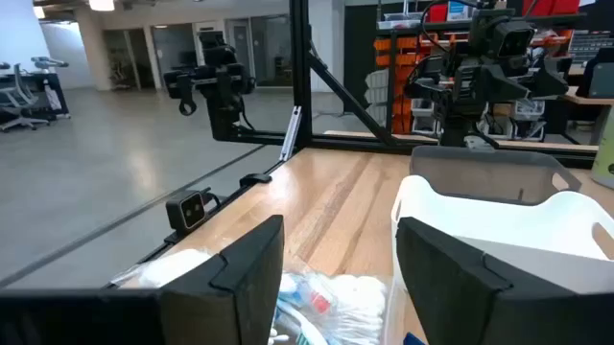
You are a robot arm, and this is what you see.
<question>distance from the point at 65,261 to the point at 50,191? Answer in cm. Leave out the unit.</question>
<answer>126.8</answer>
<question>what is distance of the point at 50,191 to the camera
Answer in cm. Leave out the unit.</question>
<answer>261.7</answer>
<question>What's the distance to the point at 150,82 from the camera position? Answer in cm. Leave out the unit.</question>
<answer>503.0</answer>
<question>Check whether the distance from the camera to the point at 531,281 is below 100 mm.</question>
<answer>yes</answer>
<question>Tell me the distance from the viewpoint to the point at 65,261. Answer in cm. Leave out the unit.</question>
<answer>173.0</answer>
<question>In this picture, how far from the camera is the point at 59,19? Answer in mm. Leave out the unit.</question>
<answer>4643</answer>
